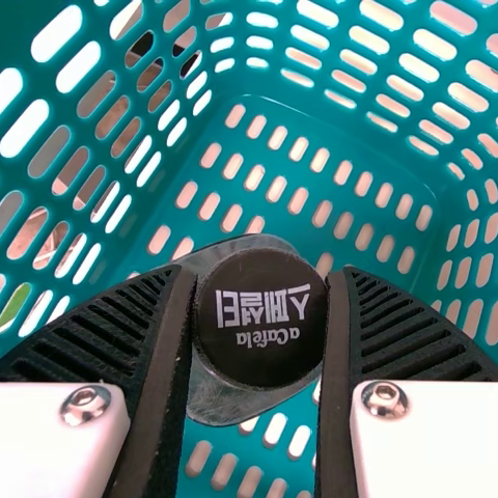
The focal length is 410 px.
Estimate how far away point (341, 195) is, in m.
0.307
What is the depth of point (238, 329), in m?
0.111
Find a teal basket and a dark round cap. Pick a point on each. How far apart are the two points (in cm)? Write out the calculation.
Teal basket: at (410, 139), depth ≈ 29.5 cm
Dark round cap: at (260, 301), depth ≈ 11.4 cm
Gap in the image plane ≈ 13.3 cm
Depth gap = 29.5 - 11.4 = 18.1 cm
Straight-line distance = sqrt(gap in the image plane^2 + depth gap^2) = sqrt(13.3^2 + 18.1^2) = 22.5 cm
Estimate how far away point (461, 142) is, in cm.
27.0
